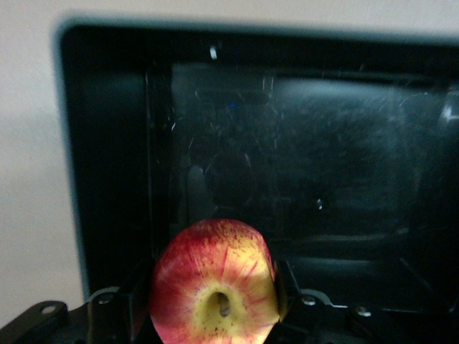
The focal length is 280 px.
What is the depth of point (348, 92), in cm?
21.5
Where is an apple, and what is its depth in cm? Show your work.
Position in the image: (212, 292)
Endpoints: (151, 281), (273, 281)
Size in pixels = 273 − 151 = 122 px
Physical size ≈ 6.0 cm
Depth = focal length × physical size / size in pixels = 280 × 6.0 / 122 = 13.8 cm
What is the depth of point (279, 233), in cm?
25.3
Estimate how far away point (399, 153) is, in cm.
22.8
